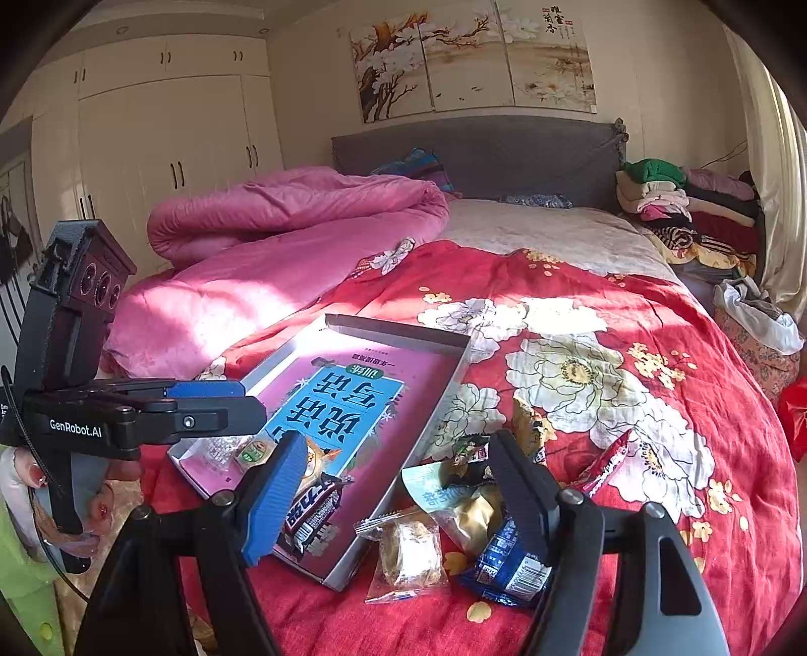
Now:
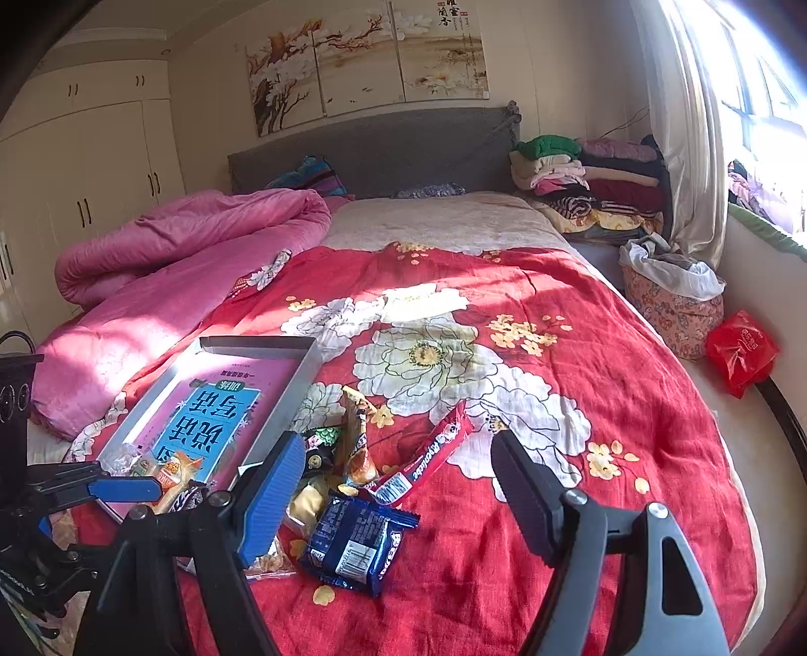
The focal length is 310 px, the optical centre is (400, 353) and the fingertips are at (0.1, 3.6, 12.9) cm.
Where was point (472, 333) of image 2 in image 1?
[618, 358]
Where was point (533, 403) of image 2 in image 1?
[675, 435]
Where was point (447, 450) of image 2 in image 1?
[614, 472]
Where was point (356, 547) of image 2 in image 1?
[532, 564]
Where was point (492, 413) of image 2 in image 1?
[644, 440]
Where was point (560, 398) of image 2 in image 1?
[694, 434]
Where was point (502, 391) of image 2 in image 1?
[651, 420]
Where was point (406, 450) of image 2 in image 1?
[573, 468]
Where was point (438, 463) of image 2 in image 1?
[604, 484]
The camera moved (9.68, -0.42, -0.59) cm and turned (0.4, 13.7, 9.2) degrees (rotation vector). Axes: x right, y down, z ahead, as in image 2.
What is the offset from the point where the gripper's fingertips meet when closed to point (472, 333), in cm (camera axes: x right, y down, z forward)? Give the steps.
In image 1: (618, 358)
Lens distortion: too large to triangulate
Estimated depth ≈ 37.2 cm
Right of the camera ≈ 8.9 cm
Down from the camera ≈ -2.4 cm
From the fingertips = (right, down, depth) − fingertips = (8.9, -2.4, 37.2) − (0.1, 3.6, 12.9) = (8.8, -6.0, 24.3) cm
Is that point where the fingertips would close? no
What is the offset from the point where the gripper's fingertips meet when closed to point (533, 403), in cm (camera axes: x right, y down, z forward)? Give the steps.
In image 1: (675, 435)
Lens distortion: too large to triangulate
Estimated depth ≈ 26.5 cm
Right of the camera ≈ 12.4 cm
Down from the camera ≈ 4.6 cm
From the fingertips = (right, down, depth) − fingertips = (12.4, 4.6, 26.5) − (0.1, 3.6, 12.9) = (12.3, 1.0, 13.6) cm
Is that point where the fingertips would close? no
